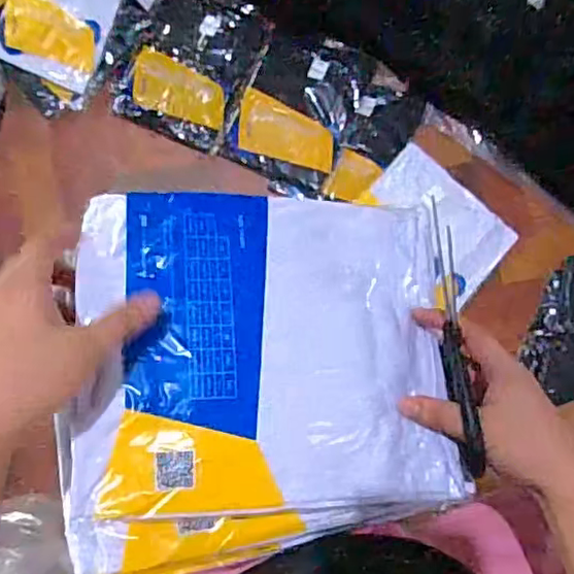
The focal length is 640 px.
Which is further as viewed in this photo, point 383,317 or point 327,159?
point 327,159

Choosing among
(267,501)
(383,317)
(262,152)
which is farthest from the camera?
(262,152)

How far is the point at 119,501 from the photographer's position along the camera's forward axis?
37.9cm

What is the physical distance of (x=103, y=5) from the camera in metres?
1.10

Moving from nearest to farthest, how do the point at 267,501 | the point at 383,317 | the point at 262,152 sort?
the point at 267,501
the point at 383,317
the point at 262,152

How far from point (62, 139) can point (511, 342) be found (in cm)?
85.5

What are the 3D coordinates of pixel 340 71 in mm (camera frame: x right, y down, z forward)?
(92, -372, 1127)

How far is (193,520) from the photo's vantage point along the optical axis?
392mm

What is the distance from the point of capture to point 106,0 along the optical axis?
3.596 feet

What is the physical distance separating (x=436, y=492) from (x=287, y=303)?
0.548ft

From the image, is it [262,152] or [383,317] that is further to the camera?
[262,152]

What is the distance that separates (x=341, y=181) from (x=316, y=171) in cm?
4.6

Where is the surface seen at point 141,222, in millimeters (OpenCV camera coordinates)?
(-100, -44, 433)

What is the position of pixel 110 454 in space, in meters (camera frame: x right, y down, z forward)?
(-0.109, 0.104, 0.385)

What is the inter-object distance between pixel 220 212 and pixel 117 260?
78 millimetres

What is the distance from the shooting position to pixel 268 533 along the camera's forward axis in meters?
0.41

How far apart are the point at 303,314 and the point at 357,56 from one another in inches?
31.97

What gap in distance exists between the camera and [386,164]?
1137mm

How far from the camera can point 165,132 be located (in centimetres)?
112.1

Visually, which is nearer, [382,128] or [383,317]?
[383,317]

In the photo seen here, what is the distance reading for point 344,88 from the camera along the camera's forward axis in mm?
1124

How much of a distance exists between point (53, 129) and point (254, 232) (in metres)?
0.82

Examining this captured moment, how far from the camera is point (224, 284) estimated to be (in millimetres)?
431
